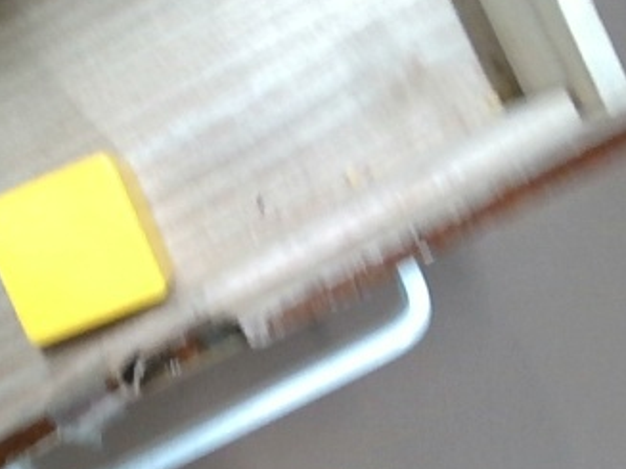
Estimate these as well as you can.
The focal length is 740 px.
Query: What's the distance from my viewpoint to the block at [69, 245]? No need to be exact. Reply in plain English.
Result: Depth: 23 cm.
Query: For this image, determine the depth of the drawer at [257, 50]. No need to be exact. Reply in plain English.
Result: Close to 28 cm.
Query: How far away does the handle at [244, 414] sit from the point where this was shot? No need to be exact. Reply in plain English.
Result: The depth is 26 cm.
Query: Determine the distance from the handle at [244, 414] to the drawer at [257, 50]. No need to be exact. Reply in plain English.
Result: 13 cm
Query: From the camera's viewpoint, is pixel [150, 25] closer in than pixel [320, 416]? (Y/N)
Result: Y
Query: Can you tell how far pixel [355, 385] is from the camera? No need to be exact. Reply in plain English.
Result: It's about 41 cm away.
Query: Pixel [510, 268] and pixel [397, 33]: which is further from the camera? Reply in plain English.
Result: Pixel [510, 268].
